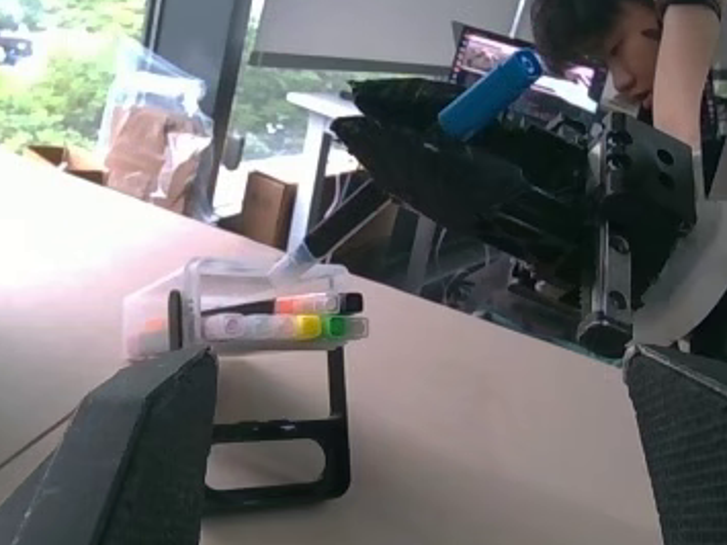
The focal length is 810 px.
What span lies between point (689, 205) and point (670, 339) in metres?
0.041

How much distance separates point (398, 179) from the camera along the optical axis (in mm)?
245

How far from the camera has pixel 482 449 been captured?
0.440 metres

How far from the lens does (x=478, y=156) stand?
0.236 metres

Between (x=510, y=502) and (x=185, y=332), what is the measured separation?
182 mm

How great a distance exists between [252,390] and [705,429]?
0.372 m

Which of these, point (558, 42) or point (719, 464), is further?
point (558, 42)

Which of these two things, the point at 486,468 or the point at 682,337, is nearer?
the point at 682,337

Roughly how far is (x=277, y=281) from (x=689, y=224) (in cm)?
18.9

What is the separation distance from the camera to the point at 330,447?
37.5 centimetres

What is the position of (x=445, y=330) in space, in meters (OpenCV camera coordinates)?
(0.059, 0.041, 0.577)

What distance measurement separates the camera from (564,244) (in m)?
0.241

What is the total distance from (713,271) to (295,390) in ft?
0.869

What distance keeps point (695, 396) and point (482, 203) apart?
15.8cm

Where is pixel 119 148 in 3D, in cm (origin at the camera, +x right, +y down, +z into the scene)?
(-38.6, -19.8, 129.3)

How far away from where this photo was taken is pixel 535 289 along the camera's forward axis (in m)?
0.260

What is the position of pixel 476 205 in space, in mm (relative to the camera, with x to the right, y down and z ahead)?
(33, -20, 241)

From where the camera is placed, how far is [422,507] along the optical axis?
1.255 ft

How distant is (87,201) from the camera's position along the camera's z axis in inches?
24.76

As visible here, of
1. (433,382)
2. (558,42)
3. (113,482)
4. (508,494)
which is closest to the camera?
(113,482)

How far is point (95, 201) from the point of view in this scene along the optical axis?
0.635 meters

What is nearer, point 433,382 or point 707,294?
point 707,294

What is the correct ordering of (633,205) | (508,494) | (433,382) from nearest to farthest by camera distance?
(633,205), (508,494), (433,382)
